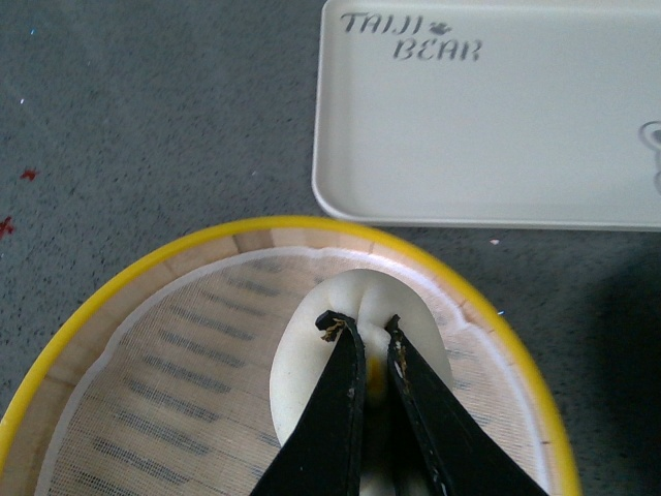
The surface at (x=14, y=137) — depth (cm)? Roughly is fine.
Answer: Around 31 cm
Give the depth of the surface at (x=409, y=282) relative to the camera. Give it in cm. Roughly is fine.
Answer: Around 20 cm
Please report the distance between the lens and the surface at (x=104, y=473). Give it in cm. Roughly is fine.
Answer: Around 17 cm
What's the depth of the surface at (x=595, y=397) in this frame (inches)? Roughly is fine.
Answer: Around 9 in
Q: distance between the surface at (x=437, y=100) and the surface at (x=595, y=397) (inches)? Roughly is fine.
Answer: Around 10 in
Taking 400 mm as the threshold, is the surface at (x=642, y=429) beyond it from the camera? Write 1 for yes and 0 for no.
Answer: 0
